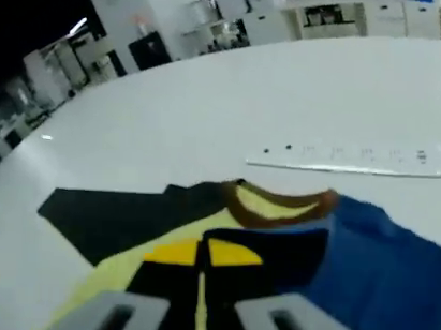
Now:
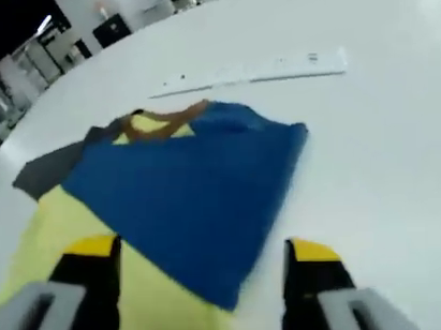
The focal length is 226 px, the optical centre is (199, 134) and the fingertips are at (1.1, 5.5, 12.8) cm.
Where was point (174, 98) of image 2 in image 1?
[281, 173]
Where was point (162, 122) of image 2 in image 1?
[284, 208]
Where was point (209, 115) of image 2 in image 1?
[345, 212]
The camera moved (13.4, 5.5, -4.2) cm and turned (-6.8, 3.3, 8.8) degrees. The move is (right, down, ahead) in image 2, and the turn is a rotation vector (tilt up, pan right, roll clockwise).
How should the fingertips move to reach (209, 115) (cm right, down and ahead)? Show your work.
Match in image 1: (345, 212)
Lens distortion: too large to triangulate
Estimated depth ~ 24.0 cm
Right of the camera = (x - centre x) * depth / focal length = (209 - 199) * 24.0 / 226 = 1.1 cm
Down from the camera = (y - centre y) * depth / focal length = (115 - 134) * 24.0 / 226 = -2.0 cm
Offset = (right, down, depth) - fingertips = (1.1, -2.0, 24.0) - (1.1, 5.5, 12.8) = (0.0, -7.5, 11.2) cm
Between the fingers? no
